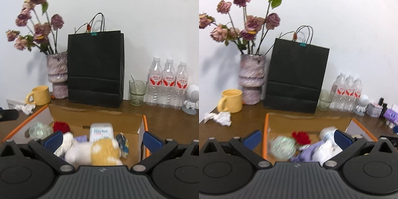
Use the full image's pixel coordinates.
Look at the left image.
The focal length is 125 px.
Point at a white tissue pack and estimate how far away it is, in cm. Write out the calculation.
Position in the image: (101, 130)
Edges: (89, 133), (113, 130)
Span in the image = √((113 - 89)² + (133 - 130)²) = 24 px
Real span ≈ 6.3 cm
Distance from the camera = focal length × real span / span in the image = 125 × 6.3 / 24 = 32.8 cm
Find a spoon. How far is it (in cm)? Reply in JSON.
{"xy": [135, 87], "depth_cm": 51.9}
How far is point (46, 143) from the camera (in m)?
0.10
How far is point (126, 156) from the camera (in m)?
0.29
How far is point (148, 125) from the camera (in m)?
0.42
